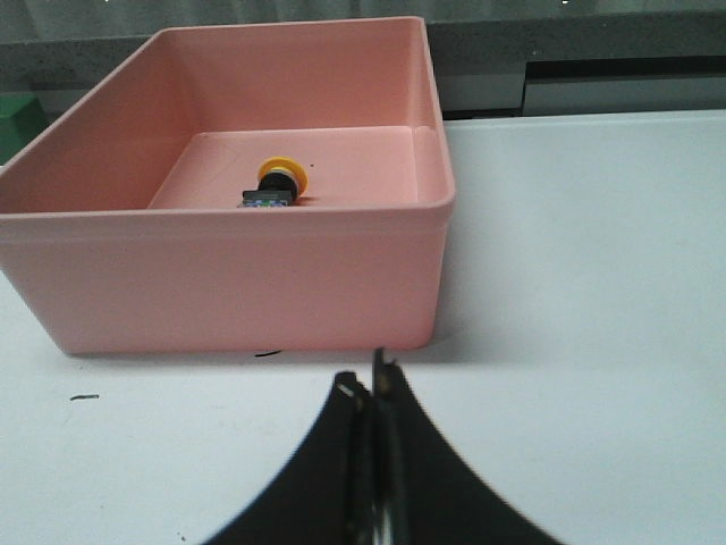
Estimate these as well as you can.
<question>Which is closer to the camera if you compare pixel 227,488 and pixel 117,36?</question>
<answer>pixel 227,488</answer>
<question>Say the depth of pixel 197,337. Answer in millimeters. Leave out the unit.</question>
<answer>314</answer>
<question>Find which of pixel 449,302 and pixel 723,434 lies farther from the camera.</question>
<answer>pixel 449,302</answer>
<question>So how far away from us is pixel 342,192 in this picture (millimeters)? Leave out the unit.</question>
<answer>456</answer>
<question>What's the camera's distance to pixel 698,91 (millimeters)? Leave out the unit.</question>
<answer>545</answer>
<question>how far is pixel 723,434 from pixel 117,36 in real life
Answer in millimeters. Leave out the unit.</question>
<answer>555</answer>
